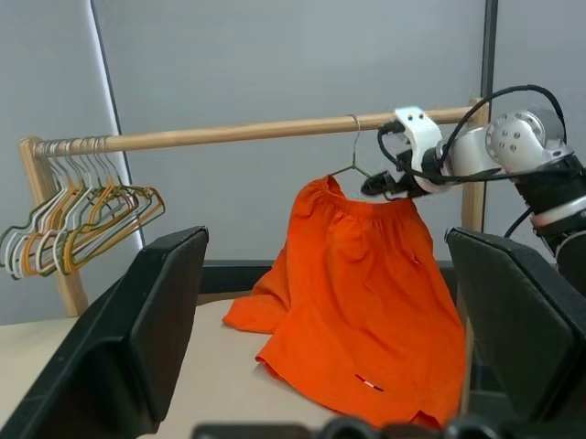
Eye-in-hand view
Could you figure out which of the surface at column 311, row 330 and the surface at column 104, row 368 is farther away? surface at column 311, row 330
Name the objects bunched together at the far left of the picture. Clothes hangers
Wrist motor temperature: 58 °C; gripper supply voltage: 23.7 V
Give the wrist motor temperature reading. 58 °C
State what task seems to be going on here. Hanging clothing on a rack
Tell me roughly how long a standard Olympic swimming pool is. A standard Olympic swimming pool is 50 metres long.
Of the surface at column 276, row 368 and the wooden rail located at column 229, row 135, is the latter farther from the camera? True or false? True.
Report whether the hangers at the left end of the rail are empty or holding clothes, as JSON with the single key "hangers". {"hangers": "empty"}
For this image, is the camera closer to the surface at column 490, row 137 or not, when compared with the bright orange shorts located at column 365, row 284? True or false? True.
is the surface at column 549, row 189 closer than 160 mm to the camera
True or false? False.
